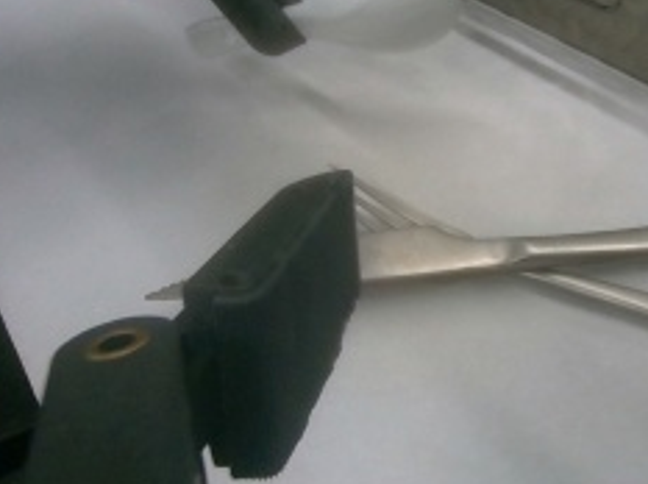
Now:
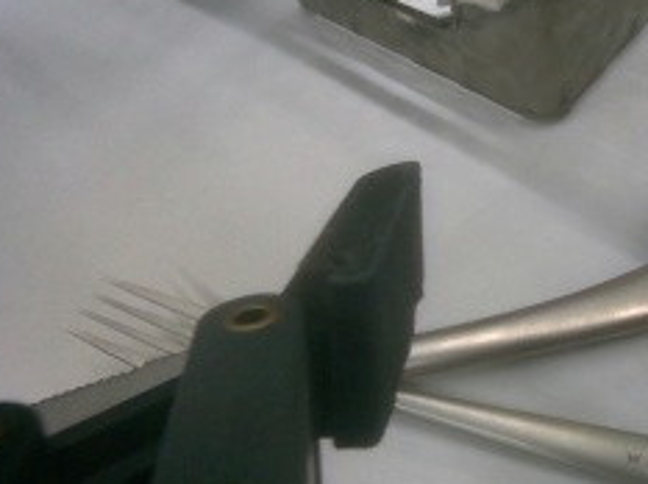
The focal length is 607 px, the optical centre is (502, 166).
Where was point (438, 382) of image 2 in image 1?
[593, 270]
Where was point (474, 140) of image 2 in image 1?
[612, 104]
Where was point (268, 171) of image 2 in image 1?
[436, 112]
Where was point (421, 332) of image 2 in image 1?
[581, 234]
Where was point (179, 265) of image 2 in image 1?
[366, 174]
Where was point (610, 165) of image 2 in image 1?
out of view
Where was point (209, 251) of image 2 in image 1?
[391, 166]
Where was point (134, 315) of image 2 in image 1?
hidden
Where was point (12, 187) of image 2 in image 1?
[215, 106]
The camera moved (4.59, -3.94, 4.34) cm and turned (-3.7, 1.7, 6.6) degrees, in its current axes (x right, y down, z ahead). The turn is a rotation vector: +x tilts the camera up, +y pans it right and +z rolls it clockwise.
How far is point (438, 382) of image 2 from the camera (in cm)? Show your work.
Match in image 1: (593, 270)
Lens distortion: small
Corrected for the turn = (593, 270) rotated by (3.7, -1.7, -6.6) degrees = (583, 220)
Shift in y = 220 - 382 = -162 px
Pixels from centre = 220 - 166 = 54 px
Depth = (focal length · move down - pixels from centre · move ahead) / shift = (607 · (-3.94) - 54 · 4.34) / (-162) = (-2391.58 - 234.36) / (-162) = -2625.94 / (-162) = 16.2 cm
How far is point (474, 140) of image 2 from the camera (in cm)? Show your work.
Match in image 1: (612, 104)
Lens distortion: small
Corrected for the turn = (612, 104) rotated by (3.7, -1.7, -6.6) degrees = (584, 53)
Shift in x = 584 - 474 = 110 px
Pixels from centre = 584 - 502 = 82 px
Depth = (focal length · move right - pixels from centre · move ahead) / shift = (607 · 4.59 - 82 · 4.34) / 110 = (2786.13 - 355.88) / 110 = 2430.25 / 110 = 22.1 cm
